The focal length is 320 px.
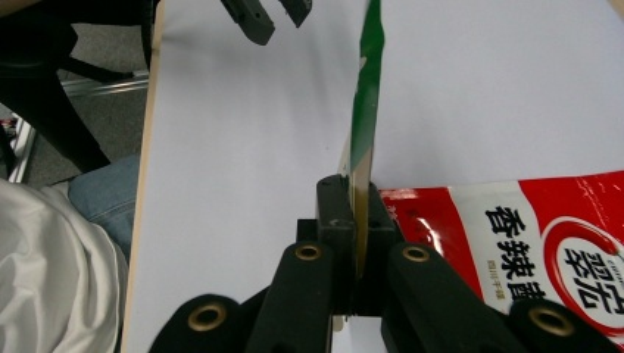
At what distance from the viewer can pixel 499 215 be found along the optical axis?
243mm

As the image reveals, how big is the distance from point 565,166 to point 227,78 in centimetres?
32.7

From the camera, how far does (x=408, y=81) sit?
1.048 ft

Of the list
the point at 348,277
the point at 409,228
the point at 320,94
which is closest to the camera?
the point at 348,277

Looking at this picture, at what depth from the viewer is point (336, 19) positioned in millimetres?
367

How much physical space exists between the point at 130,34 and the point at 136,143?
0.570 m

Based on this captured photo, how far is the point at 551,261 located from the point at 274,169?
22.5 centimetres

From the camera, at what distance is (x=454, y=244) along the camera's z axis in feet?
0.758

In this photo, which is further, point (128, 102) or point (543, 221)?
point (128, 102)

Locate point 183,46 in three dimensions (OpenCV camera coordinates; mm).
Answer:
(-149, -151, 369)

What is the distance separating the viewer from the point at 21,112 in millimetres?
460

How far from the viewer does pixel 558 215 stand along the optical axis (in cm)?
24.6

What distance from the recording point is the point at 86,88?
118.7 cm

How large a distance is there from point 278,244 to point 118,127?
111.3 centimetres

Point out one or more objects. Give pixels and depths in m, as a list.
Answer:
- pouch (365, 111): 0.085 m

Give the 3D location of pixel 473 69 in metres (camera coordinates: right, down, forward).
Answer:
(0.162, -0.108, 0.321)

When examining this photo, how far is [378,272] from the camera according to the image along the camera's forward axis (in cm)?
8.2
